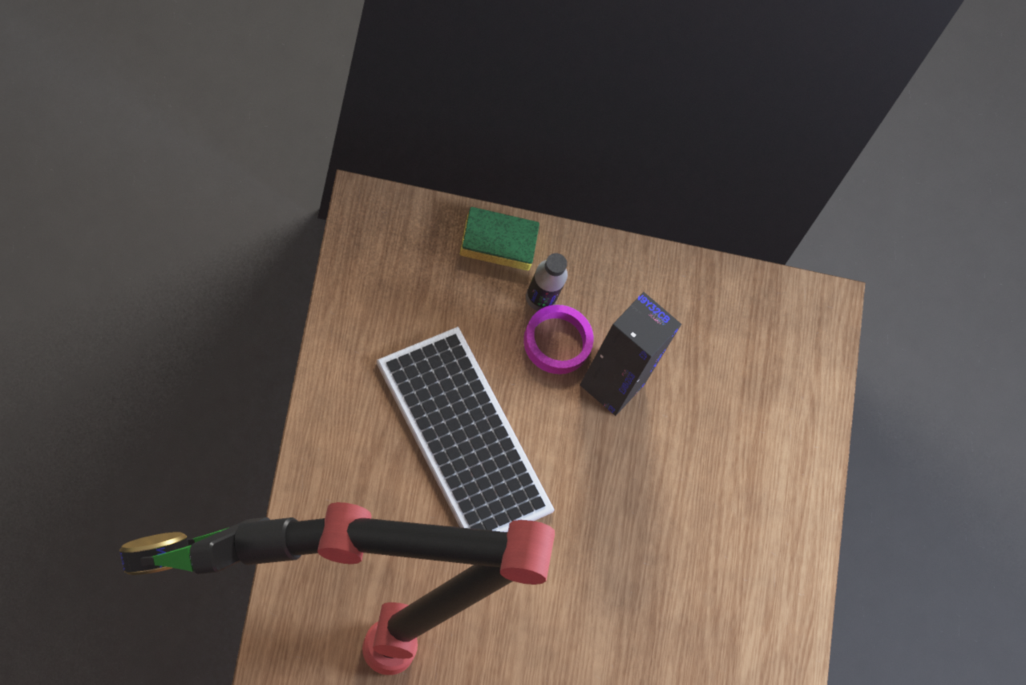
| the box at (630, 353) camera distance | 3.11 m |
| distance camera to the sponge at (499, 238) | 3.33 m |
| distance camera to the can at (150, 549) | 2.85 m |
